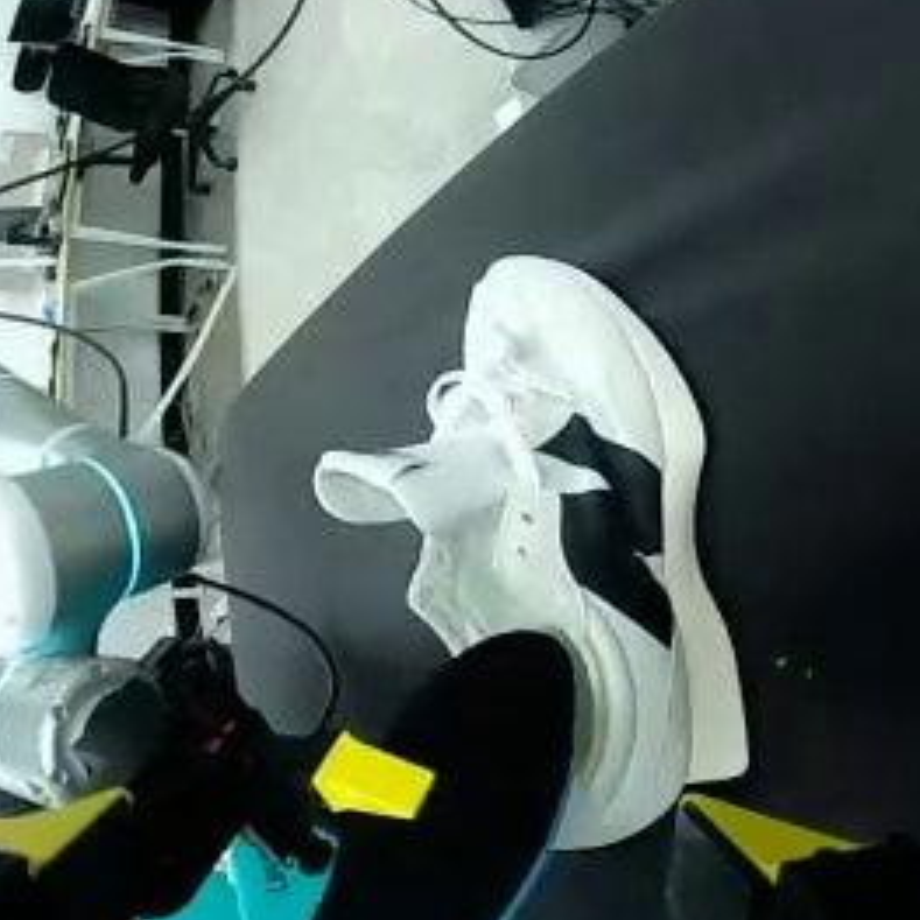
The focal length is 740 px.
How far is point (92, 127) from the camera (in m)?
3.137
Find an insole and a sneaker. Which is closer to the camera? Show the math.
Insole: at (428, 890), depth: about 22.4 cm
Sneaker: at (543, 494), depth: about 29.3 cm
Compare the depths: 22.4 < 29.3
Answer: insole
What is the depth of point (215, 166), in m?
3.211
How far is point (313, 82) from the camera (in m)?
2.360
